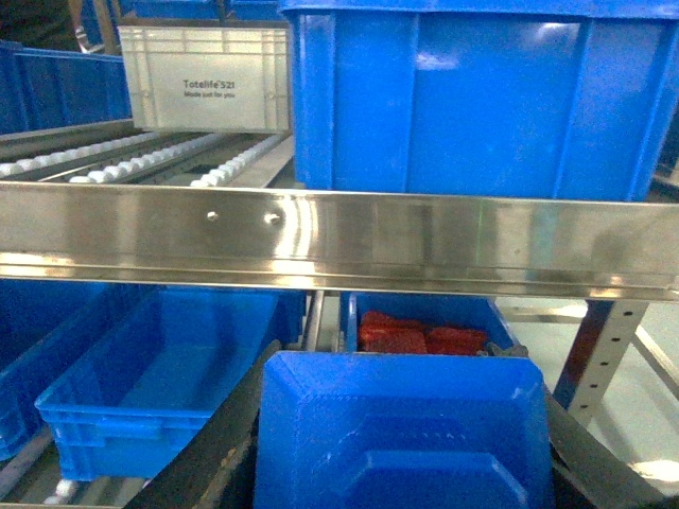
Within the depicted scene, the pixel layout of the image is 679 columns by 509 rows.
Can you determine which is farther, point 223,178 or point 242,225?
point 223,178

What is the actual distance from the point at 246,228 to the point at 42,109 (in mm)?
796

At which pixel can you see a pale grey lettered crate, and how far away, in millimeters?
[208,81], 959 millimeters

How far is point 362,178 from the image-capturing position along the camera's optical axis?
1.259 feet

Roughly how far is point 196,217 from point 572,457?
379 millimetres

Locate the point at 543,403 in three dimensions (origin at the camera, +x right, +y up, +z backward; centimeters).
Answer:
(3.1, -2.2, -6.7)

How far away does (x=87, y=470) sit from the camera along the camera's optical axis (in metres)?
0.722

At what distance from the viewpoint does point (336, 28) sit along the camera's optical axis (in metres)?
0.334

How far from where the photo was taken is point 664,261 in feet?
1.302

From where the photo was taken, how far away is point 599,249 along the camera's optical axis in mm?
391

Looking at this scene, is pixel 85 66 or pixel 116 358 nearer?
pixel 116 358

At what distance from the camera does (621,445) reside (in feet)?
4.036

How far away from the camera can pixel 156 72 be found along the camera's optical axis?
3.135 ft

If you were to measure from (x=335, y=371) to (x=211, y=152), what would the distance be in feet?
3.044

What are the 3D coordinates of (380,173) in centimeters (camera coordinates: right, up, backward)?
(2.9, 8.1, -38.1)

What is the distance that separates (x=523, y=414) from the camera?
63mm

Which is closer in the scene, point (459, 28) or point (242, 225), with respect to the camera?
point (459, 28)

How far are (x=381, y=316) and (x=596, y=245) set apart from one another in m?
0.678
